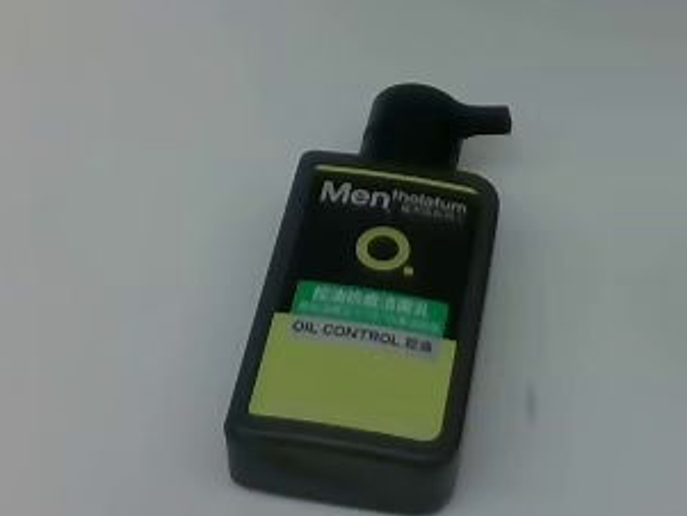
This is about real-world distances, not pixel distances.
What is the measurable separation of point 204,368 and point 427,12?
0.169 metres

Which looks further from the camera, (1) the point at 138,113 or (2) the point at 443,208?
(1) the point at 138,113

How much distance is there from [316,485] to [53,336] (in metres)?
0.100

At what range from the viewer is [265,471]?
38.1 cm

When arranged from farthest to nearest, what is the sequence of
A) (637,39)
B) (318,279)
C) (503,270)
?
(637,39)
(503,270)
(318,279)

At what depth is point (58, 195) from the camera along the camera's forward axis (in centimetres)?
45.9

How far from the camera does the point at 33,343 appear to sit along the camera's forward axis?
0.426 metres

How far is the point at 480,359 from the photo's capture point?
0.421 m

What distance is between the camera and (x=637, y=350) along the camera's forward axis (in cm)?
42.3

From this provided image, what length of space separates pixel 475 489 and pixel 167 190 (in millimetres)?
146

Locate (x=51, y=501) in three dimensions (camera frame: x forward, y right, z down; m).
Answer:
(0.396, -0.081, 0.068)

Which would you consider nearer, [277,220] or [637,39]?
[277,220]

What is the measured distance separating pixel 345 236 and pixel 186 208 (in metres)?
0.074

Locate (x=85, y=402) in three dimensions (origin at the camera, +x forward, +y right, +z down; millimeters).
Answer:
(414, -75, 43)

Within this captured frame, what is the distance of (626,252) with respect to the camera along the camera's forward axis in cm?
44.5

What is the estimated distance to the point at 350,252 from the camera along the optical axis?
400 millimetres

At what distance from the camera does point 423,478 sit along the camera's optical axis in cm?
36.8

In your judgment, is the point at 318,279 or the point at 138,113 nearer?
the point at 318,279

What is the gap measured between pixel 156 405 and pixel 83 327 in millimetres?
37

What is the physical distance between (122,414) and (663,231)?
18.2 cm

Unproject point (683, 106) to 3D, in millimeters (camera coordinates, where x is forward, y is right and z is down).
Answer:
(483, 120, -54)

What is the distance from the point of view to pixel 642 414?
1.346 feet

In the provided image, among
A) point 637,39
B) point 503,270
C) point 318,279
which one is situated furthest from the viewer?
point 637,39
